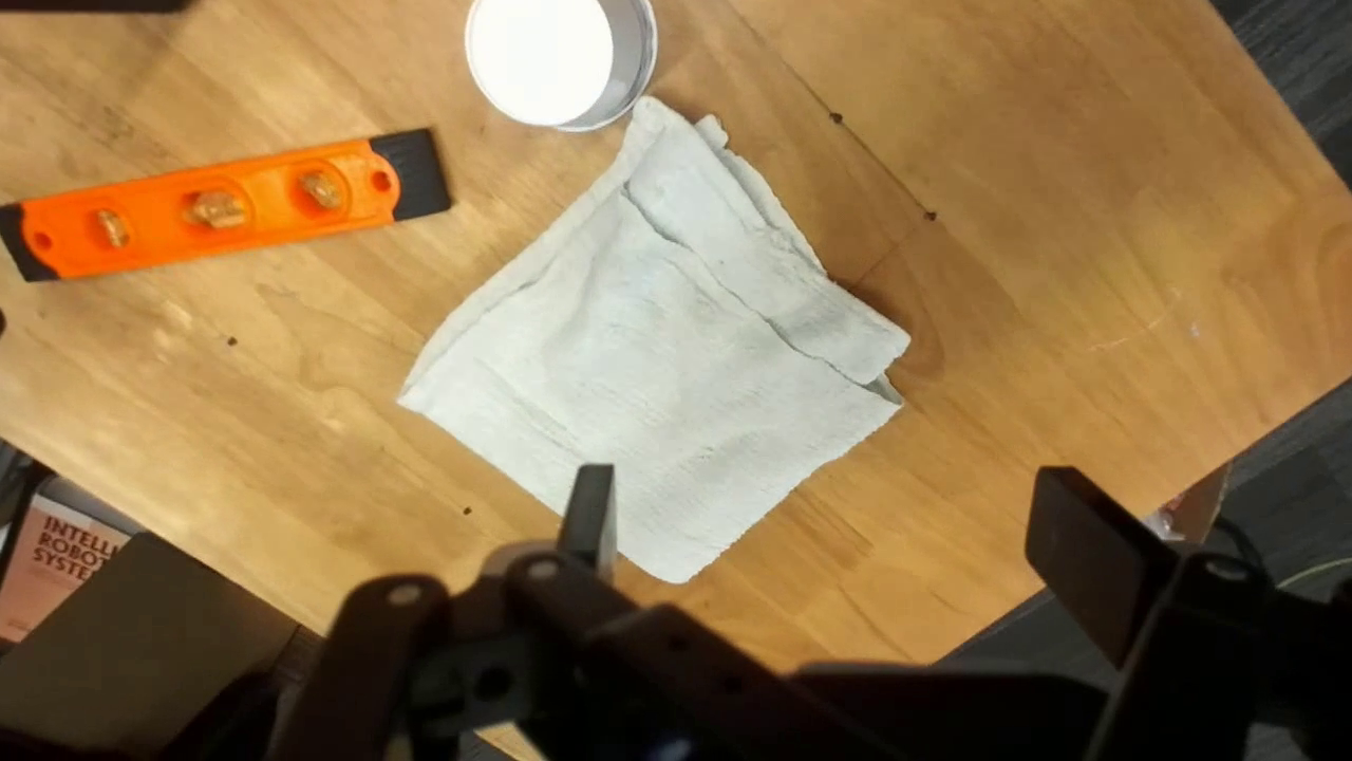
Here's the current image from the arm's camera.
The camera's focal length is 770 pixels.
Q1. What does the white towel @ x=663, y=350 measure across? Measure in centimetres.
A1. around 19.3 centimetres

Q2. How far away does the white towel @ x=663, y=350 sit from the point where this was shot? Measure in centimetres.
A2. around 41.1 centimetres

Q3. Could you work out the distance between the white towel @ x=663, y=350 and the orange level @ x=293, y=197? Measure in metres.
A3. around 0.196 metres

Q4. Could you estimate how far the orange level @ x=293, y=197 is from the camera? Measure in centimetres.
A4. around 37.5 centimetres

